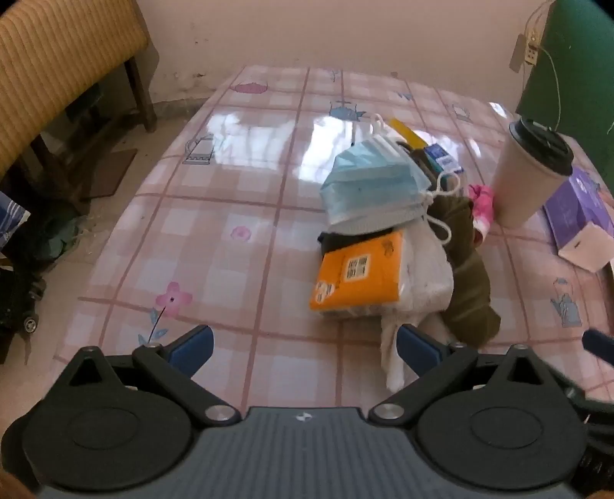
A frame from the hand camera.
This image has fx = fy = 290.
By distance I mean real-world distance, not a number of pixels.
Operator: Measure the straight-line distance from pixel (344, 247) to pixel (139, 183).
Robot: 98.4 cm.
Operator: Measure the straight-line distance from pixel (541, 309) to pixel (437, 167).
Robot: 19.6 cm.
Operator: Measure the straight-line distance from pixel (467, 227) to pixel (99, 271).
Robot: 36.1 cm.
Operator: pixel (344, 247) vs pixel (139, 183), which is further away
Robot: Pixel (139, 183).
Operator: depth from camera for pixel (99, 271)
Robot: 24.1 cm.
Operator: Judge whether pixel (467, 227) lies more than 53 cm away from the camera.
Robot: No.
Operator: What's the camera's distance to pixel (437, 167)?
Robot: 25.2 cm.
